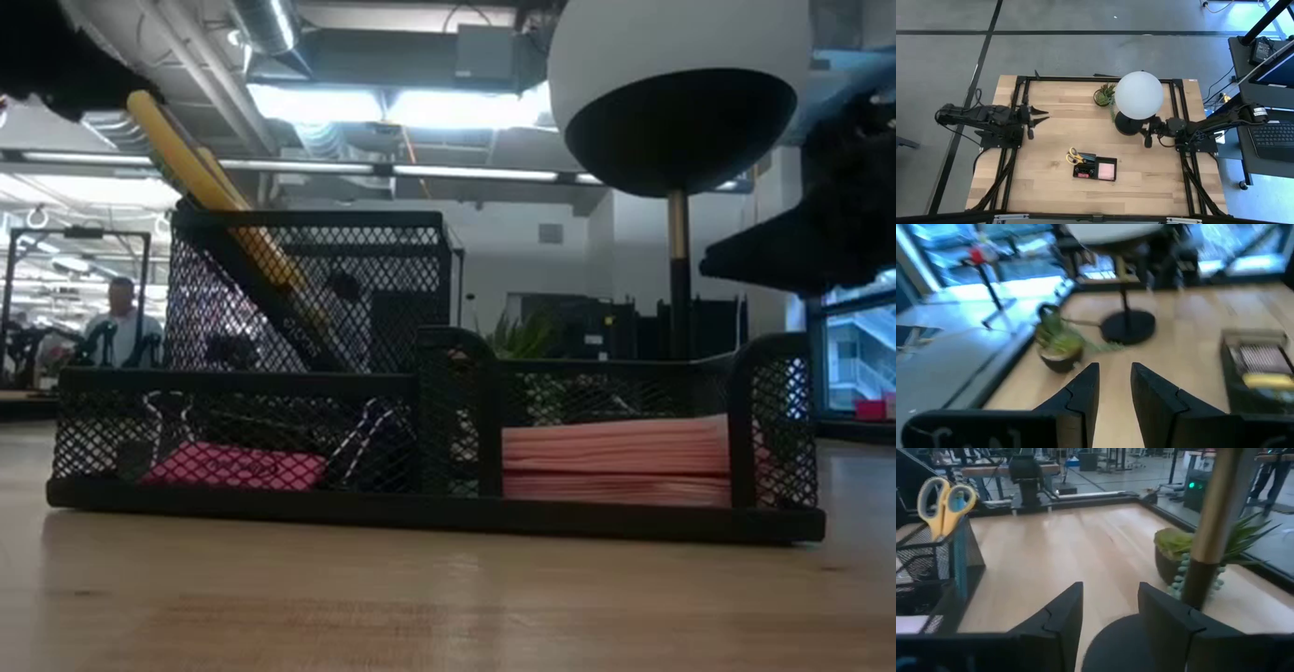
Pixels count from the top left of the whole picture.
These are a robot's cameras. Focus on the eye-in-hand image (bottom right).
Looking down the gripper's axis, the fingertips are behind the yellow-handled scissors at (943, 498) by 21.7 centimeters.
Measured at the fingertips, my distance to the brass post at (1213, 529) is 5.9 centimeters.
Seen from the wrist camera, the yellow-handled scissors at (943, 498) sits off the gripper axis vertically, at 3.7 centimeters up.
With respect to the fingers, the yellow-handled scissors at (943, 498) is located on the left.
